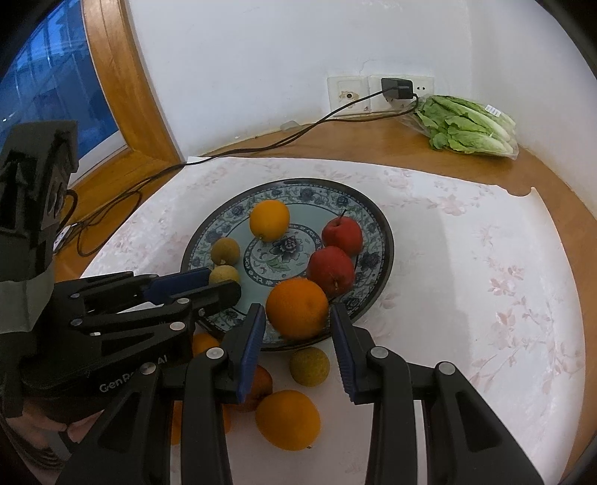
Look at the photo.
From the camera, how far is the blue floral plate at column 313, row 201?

22.5cm

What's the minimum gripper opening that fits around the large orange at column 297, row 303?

3.2cm

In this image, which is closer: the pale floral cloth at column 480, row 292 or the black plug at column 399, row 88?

The pale floral cloth

